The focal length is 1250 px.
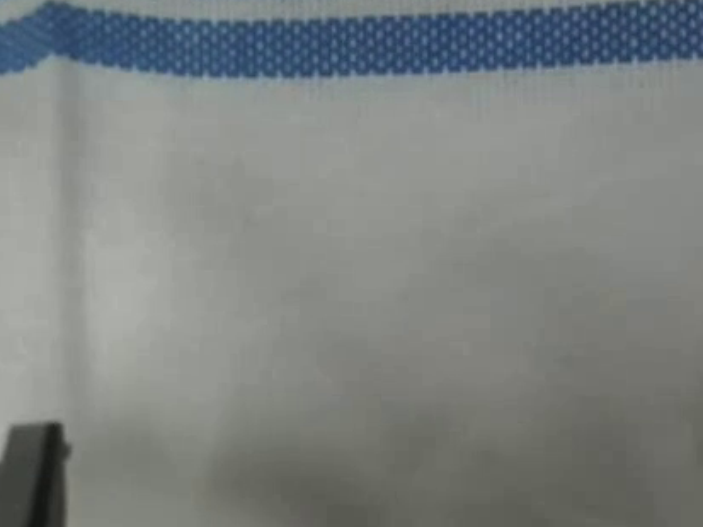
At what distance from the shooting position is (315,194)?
0.20 metres

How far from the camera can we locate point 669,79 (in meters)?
0.20

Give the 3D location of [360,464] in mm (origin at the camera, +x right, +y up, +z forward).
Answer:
(1, -33, 202)

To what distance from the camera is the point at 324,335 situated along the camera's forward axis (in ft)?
0.66

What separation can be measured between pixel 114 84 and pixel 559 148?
71 millimetres

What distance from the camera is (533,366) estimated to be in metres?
0.20

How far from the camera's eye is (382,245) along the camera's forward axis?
7.96 inches

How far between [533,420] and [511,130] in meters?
0.05

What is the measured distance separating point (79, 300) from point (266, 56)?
50 mm

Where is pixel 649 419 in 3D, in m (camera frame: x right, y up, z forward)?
(0.046, -0.024, 0.202)

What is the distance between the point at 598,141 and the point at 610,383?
0.04m

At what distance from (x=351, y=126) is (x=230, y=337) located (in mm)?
39

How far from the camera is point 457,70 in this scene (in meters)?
0.20

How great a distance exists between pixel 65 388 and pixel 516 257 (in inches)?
2.97

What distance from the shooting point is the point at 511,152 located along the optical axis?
0.20 m

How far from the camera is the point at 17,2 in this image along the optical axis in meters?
0.20

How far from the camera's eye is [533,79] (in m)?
0.20

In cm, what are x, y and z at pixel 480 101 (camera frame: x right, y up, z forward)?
(2.0, 2.5, 20.4)
